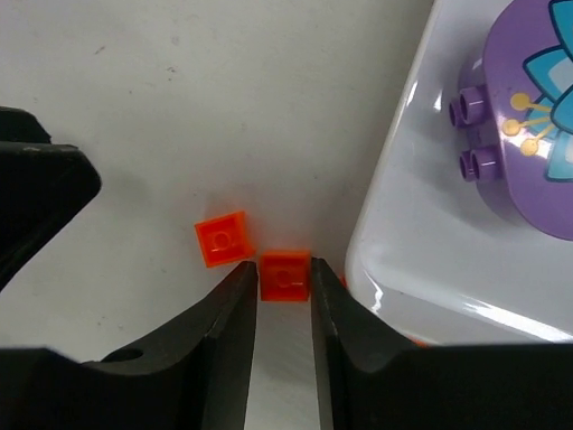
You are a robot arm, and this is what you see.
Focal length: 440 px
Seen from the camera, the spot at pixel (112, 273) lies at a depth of 168 millimeters.
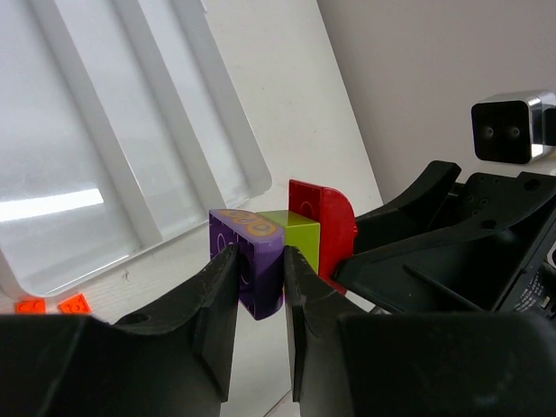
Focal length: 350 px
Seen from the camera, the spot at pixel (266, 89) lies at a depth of 508 millimeters.
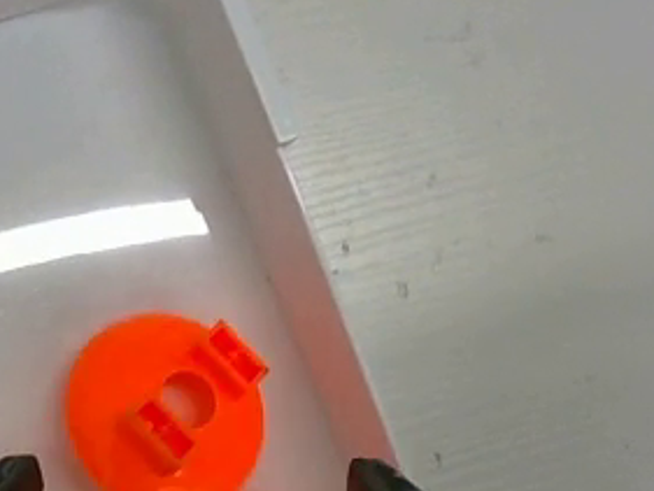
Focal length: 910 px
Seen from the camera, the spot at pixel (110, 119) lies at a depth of 215 millimeters.
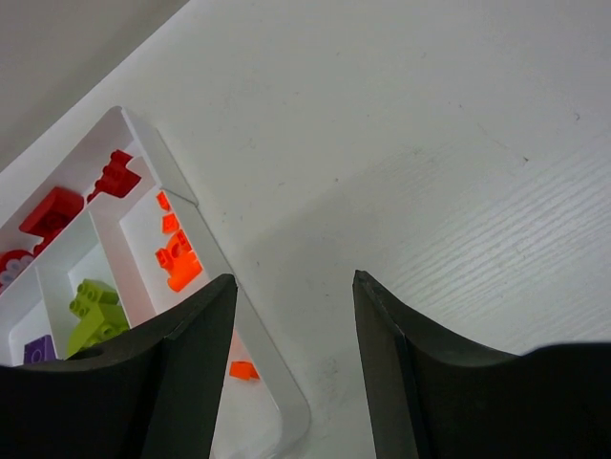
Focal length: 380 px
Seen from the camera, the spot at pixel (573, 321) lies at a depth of 196 millimeters.
